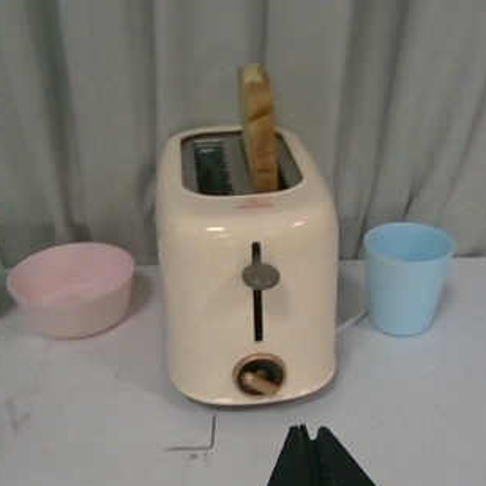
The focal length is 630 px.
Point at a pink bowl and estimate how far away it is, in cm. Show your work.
Position in the image: (68, 289)
Edge pixels: (8, 291), (130, 291)
Size in pixels = 130 - 8 = 122 px
Real size: about 11.3 cm
Distance = focal length * real size / size in pixels = 630 * 11.3 / 122 = 58.4 cm
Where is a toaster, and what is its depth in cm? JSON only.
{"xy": [248, 259], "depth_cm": 41.5}
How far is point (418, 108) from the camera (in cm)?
56.4
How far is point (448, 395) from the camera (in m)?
0.501
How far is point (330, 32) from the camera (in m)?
0.522
